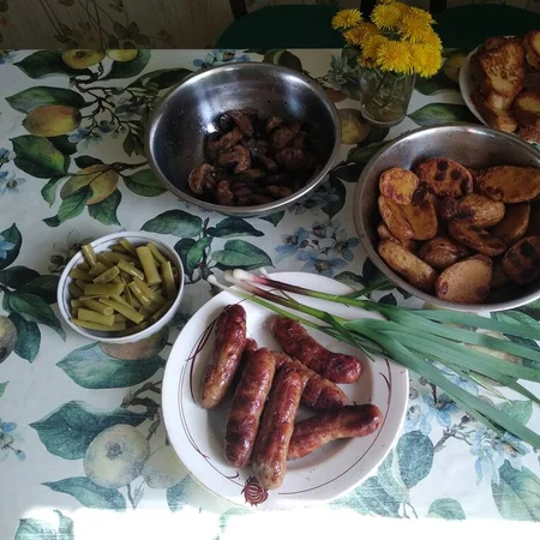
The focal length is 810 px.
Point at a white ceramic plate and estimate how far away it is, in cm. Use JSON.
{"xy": [309, 469], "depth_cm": 76.7}
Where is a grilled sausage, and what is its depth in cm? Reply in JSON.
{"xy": [277, 427], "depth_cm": 75.3}
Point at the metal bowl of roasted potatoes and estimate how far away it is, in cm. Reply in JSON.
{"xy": [467, 217], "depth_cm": 88.9}
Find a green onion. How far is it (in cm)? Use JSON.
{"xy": [445, 353], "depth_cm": 80.0}
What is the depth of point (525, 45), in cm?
101.5
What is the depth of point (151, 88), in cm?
104.3
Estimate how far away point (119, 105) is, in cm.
102.5
